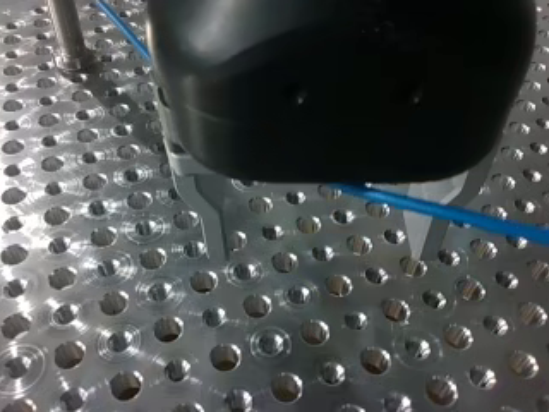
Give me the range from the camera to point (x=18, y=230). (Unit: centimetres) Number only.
18.4
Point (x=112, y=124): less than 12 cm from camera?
no
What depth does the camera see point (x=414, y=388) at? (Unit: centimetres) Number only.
15.0
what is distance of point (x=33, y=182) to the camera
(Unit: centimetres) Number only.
20.0
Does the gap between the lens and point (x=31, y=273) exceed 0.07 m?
yes
